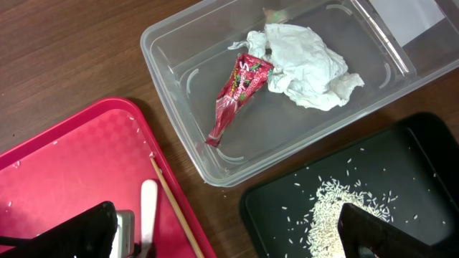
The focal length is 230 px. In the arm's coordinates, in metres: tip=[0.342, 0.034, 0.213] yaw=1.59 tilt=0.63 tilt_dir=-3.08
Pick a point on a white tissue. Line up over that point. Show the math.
White tissue: pixel (310, 76)
Spot straight below the gripper: (232, 187)
Error right in the picture ≈ 0.092 m
Error up in the picture ≈ 0.131 m
Picture right, in the arm's axes = (cos(yaw), sin(yaw)) = (cos(1.59), sin(1.59)) = (-0.019, 1.000)
Picture up, in the arm's axes = (-sin(yaw), cos(yaw)) = (-1.000, -0.019)
Move = error right × picture right + error up × picture up = 0.092 × (-0.019, 1.000) + 0.131 × (-1.000, -0.019) = (-0.133, 0.090) m
Goal = tip + move = (0.342, 0.034) + (-0.133, 0.090) = (0.209, 0.124) m
Length of the move = √((-0.133)² + 0.090²) = 0.161 m
Lined up to begin with (within 0.02 m)? 0.161 ≥ 0.02, so no
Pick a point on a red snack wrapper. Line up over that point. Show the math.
Red snack wrapper: pixel (252, 69)
Spot straight below the gripper: (232, 187)
Error right in the picture ≈ 0.027 m
Error up in the picture ≈ 0.158 m
Picture right, in the arm's axes = (cos(yaw), sin(yaw)) = (cos(1.59), sin(1.59)) = (-0.019, 1.000)
Picture up, in the arm's axes = (-sin(yaw), cos(yaw)) = (-1.000, -0.019)
Move = error right × picture right + error up × picture up = 0.027 × (-0.019, 1.000) + 0.158 × (-1.000, -0.019) = (-0.159, 0.024) m
Goal = tip + move = (0.342, 0.034) + (-0.159, 0.024) = (0.183, 0.058) m
Length of the move = √((-0.159)² + 0.024²) = 0.161 m
Lined up to begin with (within 0.02 m)? 0.161 ≥ 0.02, so no
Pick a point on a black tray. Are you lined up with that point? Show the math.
Black tray: pixel (410, 153)
Spot straight below the gripper: (232, 187)
Error right in the picture ≈ 0.240 m
Error up in the picture ≈ 0.045 m
Picture right, in the arm's axes = (cos(yaw), sin(yaw)) = (cos(1.59), sin(1.59)) = (-0.019, 1.000)
Picture up, in the arm's axes = (-sin(yaw), cos(yaw)) = (-1.000, -0.019)
Move = error right × picture right + error up × picture up = 0.240 × (-0.019, 1.000) + 0.045 × (-1.000, -0.019) = (-0.050, 0.239) m
Goal = tip + move = (0.342, 0.034) + (-0.050, 0.239) = (0.292, 0.273) m
Length of the move = √((-0.050)² + 0.239²) = 0.244 m
Lined up (within 0.02 m)? 0.244 ≥ 0.02, so no
